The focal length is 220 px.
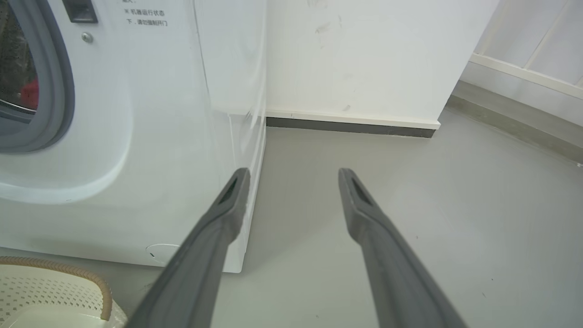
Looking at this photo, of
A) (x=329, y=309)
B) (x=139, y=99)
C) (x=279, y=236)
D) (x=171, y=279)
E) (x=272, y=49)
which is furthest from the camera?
(x=272, y=49)

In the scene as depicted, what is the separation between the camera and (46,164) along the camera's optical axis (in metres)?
0.291

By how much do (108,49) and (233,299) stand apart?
46.1 centimetres

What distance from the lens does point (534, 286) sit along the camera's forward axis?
47.6 cm

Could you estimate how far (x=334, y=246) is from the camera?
0.548 m

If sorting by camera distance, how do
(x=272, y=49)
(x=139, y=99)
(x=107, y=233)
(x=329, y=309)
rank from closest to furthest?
(x=139, y=99)
(x=107, y=233)
(x=329, y=309)
(x=272, y=49)

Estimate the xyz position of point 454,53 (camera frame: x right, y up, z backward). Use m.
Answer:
(0.535, 0.352, -0.709)

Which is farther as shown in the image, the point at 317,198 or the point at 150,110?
the point at 317,198

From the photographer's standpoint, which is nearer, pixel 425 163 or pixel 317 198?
pixel 317 198

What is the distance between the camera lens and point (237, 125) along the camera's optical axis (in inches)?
12.80

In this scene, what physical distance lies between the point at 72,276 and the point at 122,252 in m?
0.091

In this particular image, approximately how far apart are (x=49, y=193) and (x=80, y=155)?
11.3 centimetres

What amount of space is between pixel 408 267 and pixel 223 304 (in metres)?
0.483

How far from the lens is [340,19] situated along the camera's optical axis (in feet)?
2.211

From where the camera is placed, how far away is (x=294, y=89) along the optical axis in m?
0.833

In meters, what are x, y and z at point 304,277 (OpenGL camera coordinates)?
(0.031, -0.256, -0.488)

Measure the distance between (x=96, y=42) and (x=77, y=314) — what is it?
1.640 feet

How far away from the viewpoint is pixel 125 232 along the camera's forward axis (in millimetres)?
362

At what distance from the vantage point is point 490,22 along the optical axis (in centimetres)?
102.9

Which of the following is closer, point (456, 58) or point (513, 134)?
point (456, 58)

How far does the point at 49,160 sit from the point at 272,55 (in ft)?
2.128

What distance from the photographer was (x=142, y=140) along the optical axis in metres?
0.233

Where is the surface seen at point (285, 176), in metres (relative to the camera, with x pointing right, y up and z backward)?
(-0.015, -0.047, -0.729)
